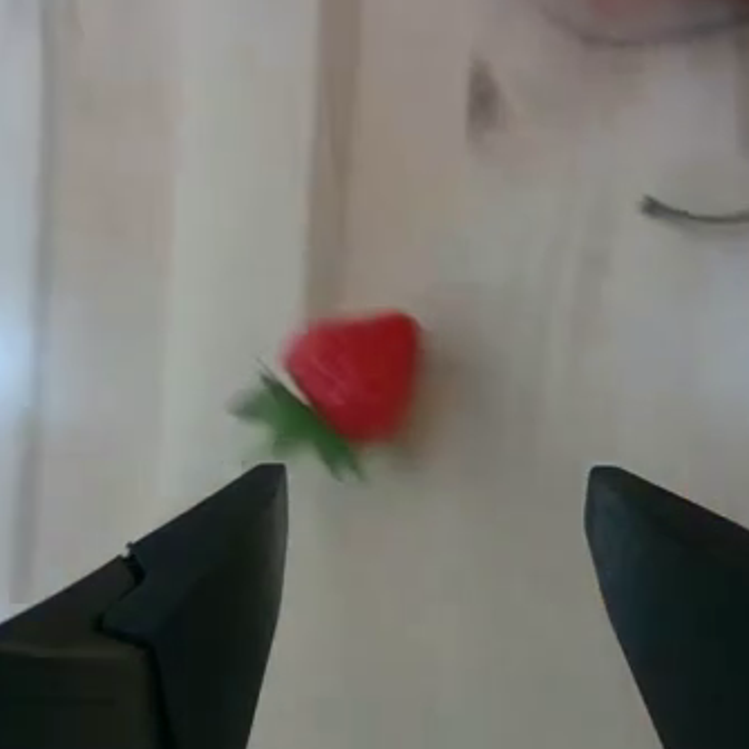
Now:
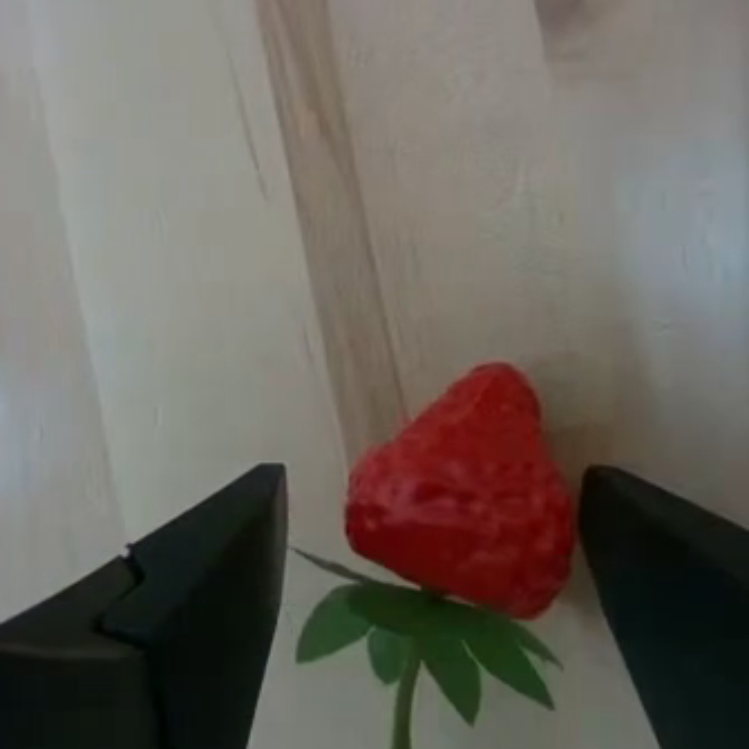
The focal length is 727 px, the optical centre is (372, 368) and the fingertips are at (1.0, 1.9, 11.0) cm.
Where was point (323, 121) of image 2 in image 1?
[337, 161]
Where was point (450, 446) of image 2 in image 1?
[358, 349]
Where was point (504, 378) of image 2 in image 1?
[400, 321]
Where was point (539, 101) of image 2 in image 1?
[459, 164]
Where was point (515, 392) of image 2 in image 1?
[403, 329]
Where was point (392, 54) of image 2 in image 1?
[384, 123]
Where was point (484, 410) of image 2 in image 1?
[383, 335]
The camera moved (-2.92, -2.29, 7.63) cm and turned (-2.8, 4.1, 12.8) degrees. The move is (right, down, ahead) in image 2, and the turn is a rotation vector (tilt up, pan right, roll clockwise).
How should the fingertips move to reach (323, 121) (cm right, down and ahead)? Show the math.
Match in image 1: (337, 161)
Lens distortion: small
With the camera's turn undone = (337, 161) rotated by (2.8, -4.1, -12.8) degrees = (234, 140)
Disparity in x = 234 - 323 = -89 px
Pixels from centre = 234 - 372 = -138 px
Depth = (focal length × move right - pixels from centre × move ahead) / disparity = (727 × (-2.92) - (-138) × 7.63) / (-89) = (-2122.84 - (-1052.94)) / (-89) = -1069.9 / (-89) = 12.0 cm
Right of the camera = (x - centre x) × depth / focal length = (323 - 372) × 12.0 / 727 = -0.8 cm
Down from the camera = (y - centre y) × depth / focal length = (121 - 368) × 12.0 / 727 = -4.1 cm
From the fingertips = (right, down, depth) - fingertips = (-0.8, -4.1, 12.0) - (1.0, 1.9, 11.0) = (-1.8, -6.0, 1.0) cm
Is that point where the fingertips would close? no
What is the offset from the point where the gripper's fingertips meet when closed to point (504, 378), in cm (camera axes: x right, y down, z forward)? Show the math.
Match in image 1: (400, 321)
Lens distortion: small
With the camera's turn undone = (400, 321) rotated by (2.8, -4.1, -12.8) degrees = (333, 286)
Disparity in x = 333 - 504 = -171 px
Pixels from centre = 333 - 372 = -39 px
Depth = (focal length × move right - pixels from centre × move ahead) / disparity = (727 × (-2.92) - (-39) × 7.63) / (-171) = (-2122.84 - (-297.57)) / (-171) = -1825.27 / (-171) = 10.7 cm
Right of the camera = (x - centre x) × depth / focal length = (504 - 372) × 10.7 / 727 = 1.9 cm
Down from the camera = (y - centre y) × depth / focal length = (378 - 368) × 10.7 / 727 = 0.1 cm
From the fingertips = (right, down, depth) - fingertips = (1.9, 0.1, 10.7) - (1.0, 1.9, 11.0) = (0.9, -1.8, -0.3) cm
Is that point where the fingertips would close? maybe
